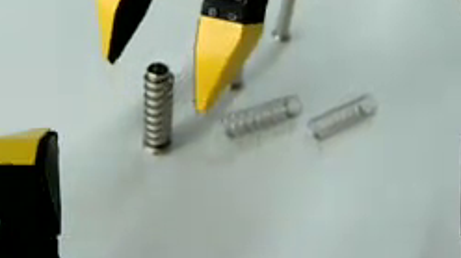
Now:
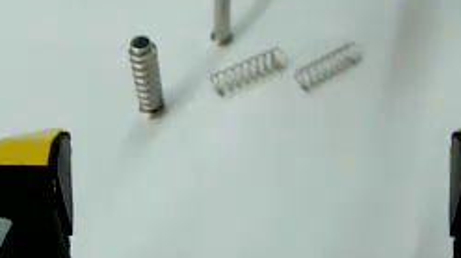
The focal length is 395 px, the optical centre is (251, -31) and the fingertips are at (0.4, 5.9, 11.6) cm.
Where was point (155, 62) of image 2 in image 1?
[170, 93]
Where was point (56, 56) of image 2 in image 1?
[56, 80]
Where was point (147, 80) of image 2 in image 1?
[160, 111]
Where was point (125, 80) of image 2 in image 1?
[135, 108]
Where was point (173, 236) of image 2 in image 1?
out of view
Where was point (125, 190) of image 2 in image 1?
[125, 223]
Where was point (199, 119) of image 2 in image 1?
[208, 160]
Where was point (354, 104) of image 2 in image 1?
[365, 154]
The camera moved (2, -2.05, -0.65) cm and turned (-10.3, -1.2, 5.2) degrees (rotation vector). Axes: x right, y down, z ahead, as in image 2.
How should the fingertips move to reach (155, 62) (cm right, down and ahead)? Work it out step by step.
Same point in image 1: (170, 93)
Lens distortion: small
With the camera's turn undone = (170, 93) rotated by (10.3, 1.2, -5.2) degrees = (190, 24)
Disparity in y = 24 - 62 = -38 px
Pixels from centre = 24 - (-31) = 55 px
Depth = (focal length * move down - pixels from centre * move ahead) / disparity = (395 * (-2.05) - 55 * (-0.65)) / (-38) = (-809.75 - (-35.75)) / (-38) = -774 / (-38) = 20.4 cm
Right of the camera: about -5.2 cm
Down from the camera: about 5.0 cm
From the fingertips = (right, down, depth) - fingertips = (-5.2, 5.0, 20.4) - (0.4, 5.9, 11.6) = (-5.6, -0.9, 8.8) cm
Between the fingers? no
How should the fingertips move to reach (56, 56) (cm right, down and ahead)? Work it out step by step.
Same point in image 1: (56, 80)
Lens distortion: too large to triangulate
Estimated depth: about 25.9 cm
Right of the camera: about -14.3 cm
Down from the camera: about 6.4 cm
From the fingertips = (right, down, depth) - fingertips = (-14.3, 6.4, 25.9) - (0.4, 5.9, 11.6) = (-14.7, 0.5, 14.3) cm
Between the fingers? no
